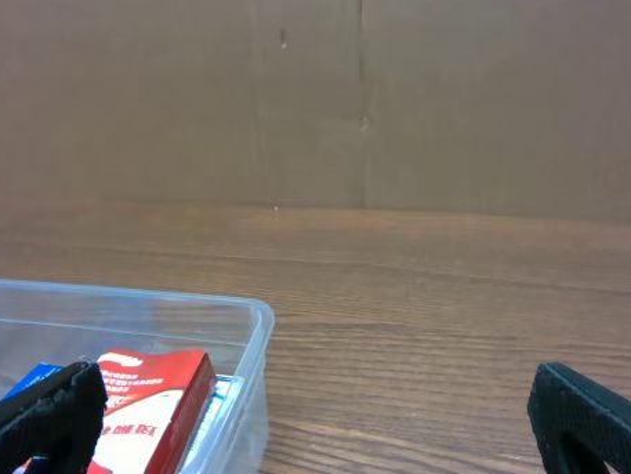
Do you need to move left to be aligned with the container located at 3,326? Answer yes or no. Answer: Yes.
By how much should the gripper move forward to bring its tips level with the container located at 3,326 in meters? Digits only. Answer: 0.205
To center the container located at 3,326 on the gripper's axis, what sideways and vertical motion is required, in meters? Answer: 0.238 to the left and 0.143 down
